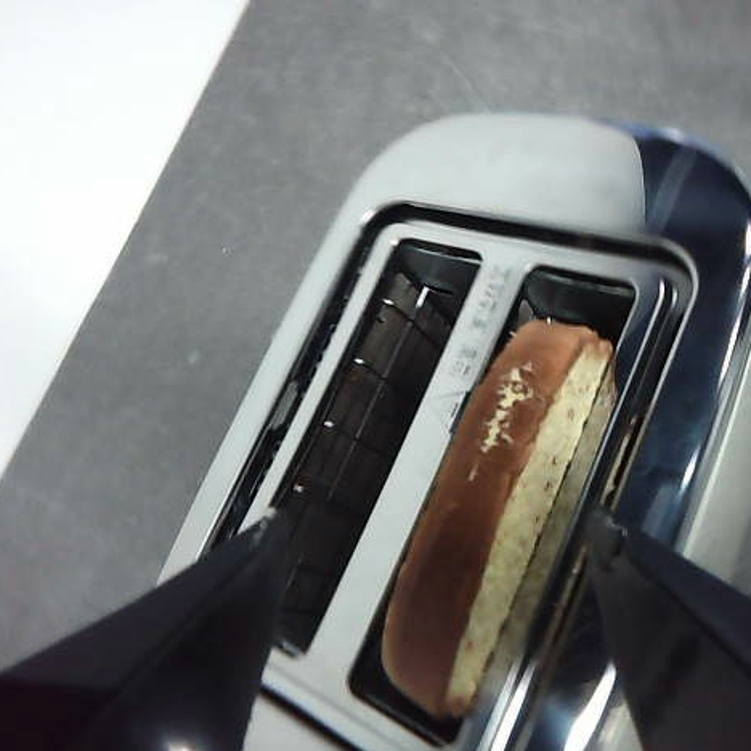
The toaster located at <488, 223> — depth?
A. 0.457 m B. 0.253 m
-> B
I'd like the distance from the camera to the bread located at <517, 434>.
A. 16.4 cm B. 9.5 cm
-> A
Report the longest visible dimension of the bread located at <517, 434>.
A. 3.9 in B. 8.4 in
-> A
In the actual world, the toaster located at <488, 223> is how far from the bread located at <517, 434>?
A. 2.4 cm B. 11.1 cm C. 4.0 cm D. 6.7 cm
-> B
